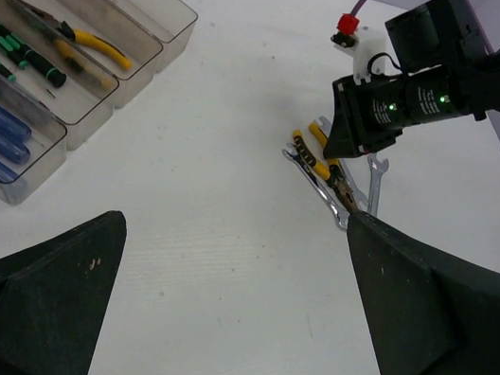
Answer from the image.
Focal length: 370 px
Q1. As seen in the frame, on which horizontal side of the screwdriver seen at (16, 152) are the fingertips?
A1. Right

Q2. Relative to the photo, should the screwdriver seen at (16, 152) be pushed down or up so it arrives at the wrench seen at (340, 214)?
A2. Down

Q3. In this wrist camera shot, should the wrench seen at (340, 214) be moved to the right or to the left to line up with the gripper?
A3. Left

